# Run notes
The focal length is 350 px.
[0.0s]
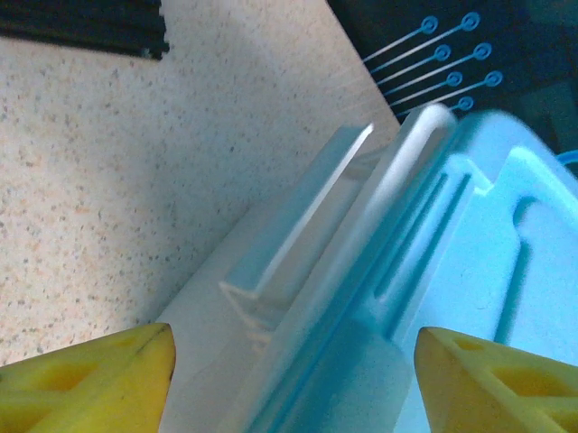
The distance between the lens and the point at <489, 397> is 6.0 cm.
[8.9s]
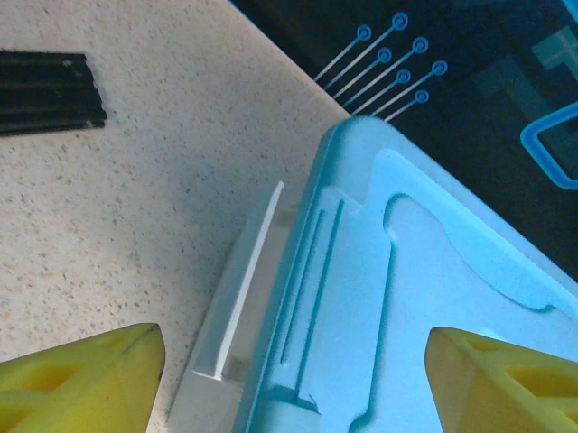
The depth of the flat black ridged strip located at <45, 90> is 26.9 cm.
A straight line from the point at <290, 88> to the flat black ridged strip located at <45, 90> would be 26.6 cm long.
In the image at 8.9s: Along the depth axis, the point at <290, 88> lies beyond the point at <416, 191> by 22.5 cm.
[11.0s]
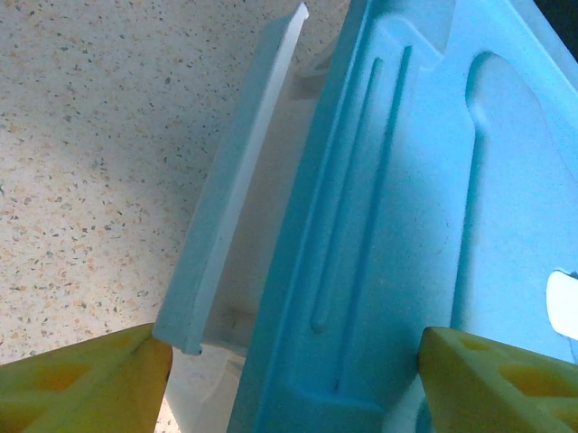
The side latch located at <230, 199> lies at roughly 8.2 cm from the camera.
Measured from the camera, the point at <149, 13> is 24.2 cm away.
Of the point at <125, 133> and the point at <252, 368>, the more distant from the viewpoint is the point at <125, 133>.
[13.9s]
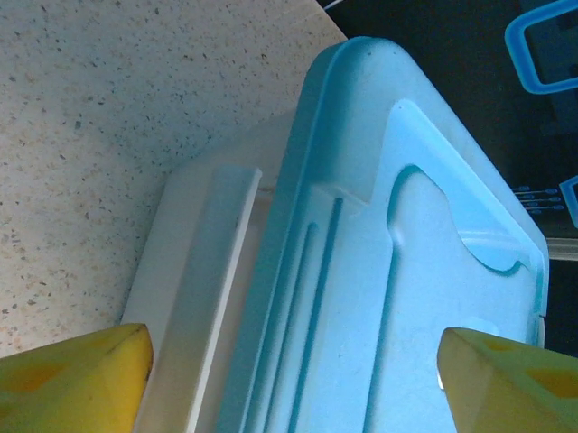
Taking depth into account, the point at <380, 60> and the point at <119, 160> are 18.4 cm apart.
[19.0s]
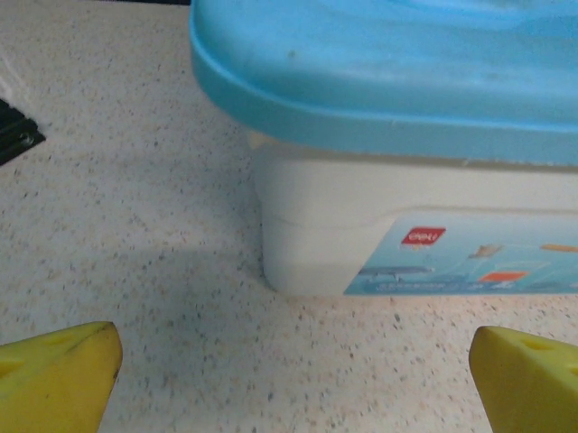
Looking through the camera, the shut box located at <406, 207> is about 13.1 cm away.
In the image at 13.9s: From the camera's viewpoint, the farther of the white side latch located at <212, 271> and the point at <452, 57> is the point at <452, 57>.
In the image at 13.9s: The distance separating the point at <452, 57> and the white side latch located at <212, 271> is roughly 43.8 cm.
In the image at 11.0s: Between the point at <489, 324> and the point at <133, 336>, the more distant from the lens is the point at <489, 324>.
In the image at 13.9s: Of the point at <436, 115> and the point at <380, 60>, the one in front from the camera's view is the point at <380, 60>.
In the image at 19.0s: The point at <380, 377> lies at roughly 20.7 cm from the camera.
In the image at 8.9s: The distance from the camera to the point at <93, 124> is 29.0 cm.
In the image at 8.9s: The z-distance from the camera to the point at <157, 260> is 29.5 cm.
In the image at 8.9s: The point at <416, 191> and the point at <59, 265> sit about 25.5 cm from each other.
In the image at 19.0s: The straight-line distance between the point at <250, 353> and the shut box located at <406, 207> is 13.2 cm.
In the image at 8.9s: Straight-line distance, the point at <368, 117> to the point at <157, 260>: 20.4 cm.
